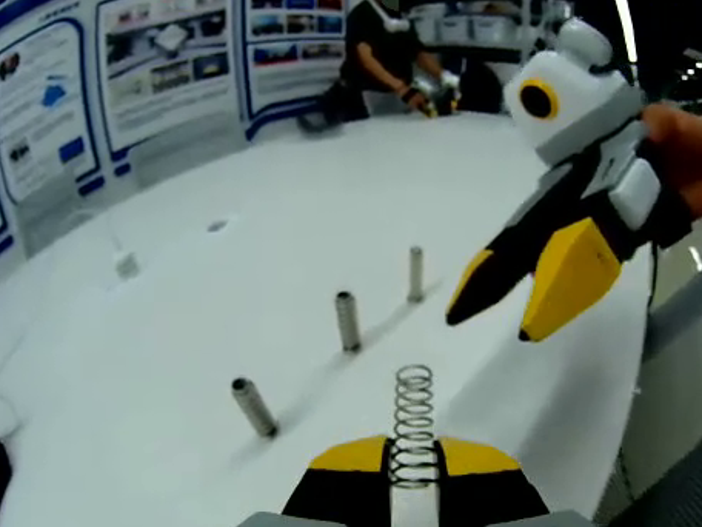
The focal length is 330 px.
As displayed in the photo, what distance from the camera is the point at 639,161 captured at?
4.02 inches

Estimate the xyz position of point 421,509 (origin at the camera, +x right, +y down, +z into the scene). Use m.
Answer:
(0.036, 0.147, 0.152)

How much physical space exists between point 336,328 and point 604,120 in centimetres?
26.5

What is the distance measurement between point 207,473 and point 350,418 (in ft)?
0.385

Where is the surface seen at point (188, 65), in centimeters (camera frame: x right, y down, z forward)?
(-109.8, -126.5, 163.6)

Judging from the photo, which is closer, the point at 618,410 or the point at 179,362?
the point at 618,410

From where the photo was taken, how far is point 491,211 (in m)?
0.475

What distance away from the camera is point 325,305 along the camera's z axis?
1.066 ft

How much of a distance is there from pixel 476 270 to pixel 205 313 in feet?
0.932

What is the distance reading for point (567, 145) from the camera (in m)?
0.156

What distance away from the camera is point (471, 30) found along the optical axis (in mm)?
1931

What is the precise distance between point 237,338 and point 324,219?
0.250 meters

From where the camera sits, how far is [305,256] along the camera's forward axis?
1.348 ft

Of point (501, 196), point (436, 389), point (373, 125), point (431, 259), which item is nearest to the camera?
point (436, 389)

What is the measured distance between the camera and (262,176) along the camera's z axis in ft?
2.462

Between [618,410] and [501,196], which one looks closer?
[618,410]

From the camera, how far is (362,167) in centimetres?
72.4

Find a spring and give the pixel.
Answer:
[413,395]
